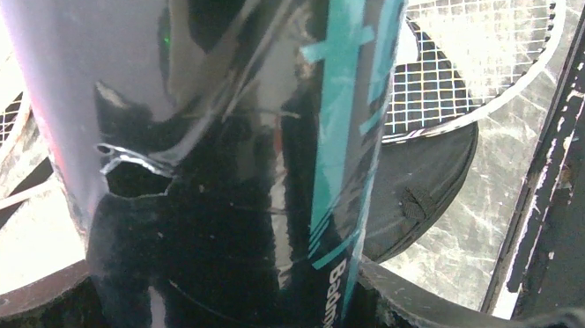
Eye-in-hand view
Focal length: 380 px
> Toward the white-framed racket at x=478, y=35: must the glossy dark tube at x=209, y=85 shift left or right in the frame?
Right.
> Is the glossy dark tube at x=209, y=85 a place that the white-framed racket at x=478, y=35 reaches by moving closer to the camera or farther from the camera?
Closer.
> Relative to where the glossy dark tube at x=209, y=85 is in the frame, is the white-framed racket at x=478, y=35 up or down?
Up.
